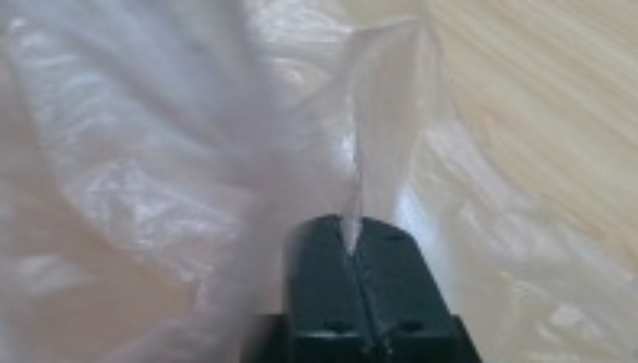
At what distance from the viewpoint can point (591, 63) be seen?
0.417m

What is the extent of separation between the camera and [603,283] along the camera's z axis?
0.318 metres

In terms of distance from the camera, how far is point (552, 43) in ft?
1.405

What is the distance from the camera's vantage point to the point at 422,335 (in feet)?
0.266

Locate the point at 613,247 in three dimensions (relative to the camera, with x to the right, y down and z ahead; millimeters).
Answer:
(137, 32, 334)

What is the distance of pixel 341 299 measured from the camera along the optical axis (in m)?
0.089

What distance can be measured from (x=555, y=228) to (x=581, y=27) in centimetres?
15.8

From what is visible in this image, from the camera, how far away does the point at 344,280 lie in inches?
3.71

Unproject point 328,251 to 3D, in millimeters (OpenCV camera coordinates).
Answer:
(1, 11, 106)

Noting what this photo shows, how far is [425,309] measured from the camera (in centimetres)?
8.7

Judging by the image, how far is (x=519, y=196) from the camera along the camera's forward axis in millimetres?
349

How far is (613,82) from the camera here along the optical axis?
0.407m

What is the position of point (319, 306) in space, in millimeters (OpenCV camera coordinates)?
(0, 16, 86)
